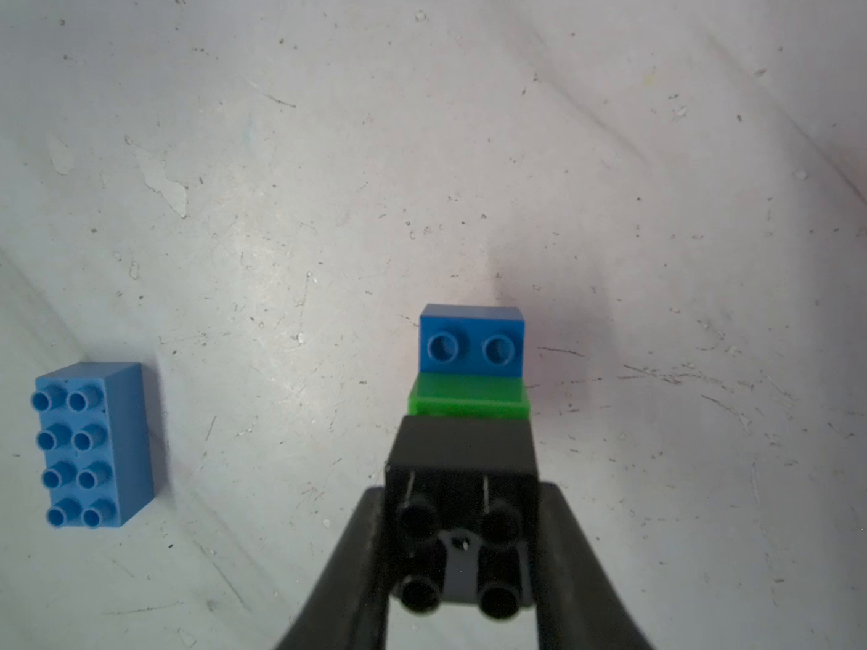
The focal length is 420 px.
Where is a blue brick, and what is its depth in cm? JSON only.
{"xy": [88, 398], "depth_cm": 17.2}
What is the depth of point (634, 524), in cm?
18.8
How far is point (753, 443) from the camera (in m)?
0.18
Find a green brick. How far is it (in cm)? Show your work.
Pixel: (474, 396)
Edges: (410, 393), (527, 398)
Apparent size = sqrt((527 - 410)^2 + (398 - 393)^2) = 117 px
Physical size: about 3.1 cm
Depth = focal length * physical size / apparent size = 420 * 3.1 / 117 = 11.1 cm
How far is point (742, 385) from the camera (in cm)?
17.8
